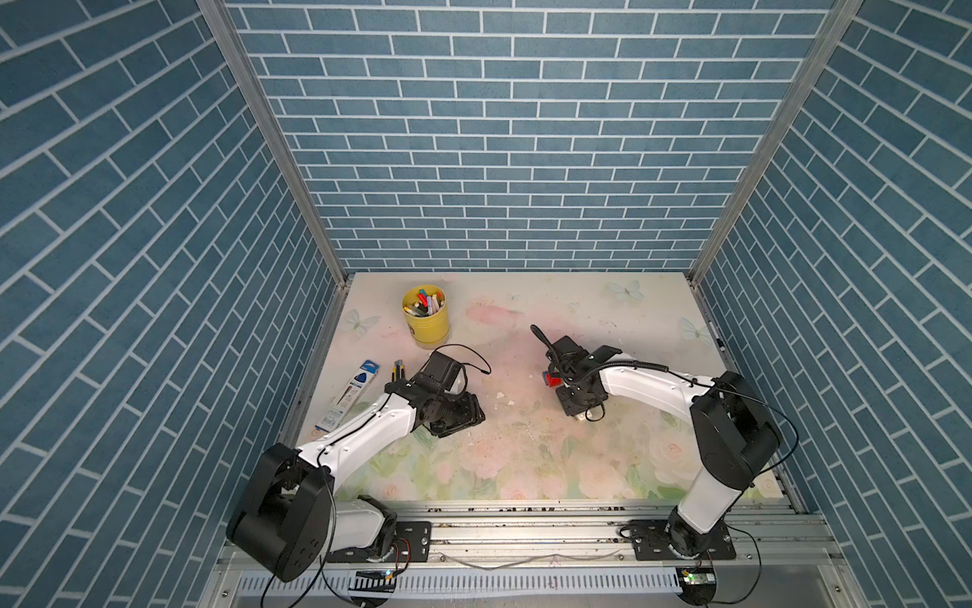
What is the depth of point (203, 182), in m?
0.70
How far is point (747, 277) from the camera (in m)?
1.02
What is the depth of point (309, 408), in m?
0.95
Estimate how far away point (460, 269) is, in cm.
125.0
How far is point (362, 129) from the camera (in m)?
0.90
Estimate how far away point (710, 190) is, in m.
1.03
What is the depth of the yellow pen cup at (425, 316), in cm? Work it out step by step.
Edges: (425, 285), (425, 348)
Physical size: about 17.2 cm
Size in the image = 348 - 285 = 63 px
Focal length: about 370 px
Depth = focal length * physical size / size in the image = 370 * 17.2 / 63 = 101.0 cm
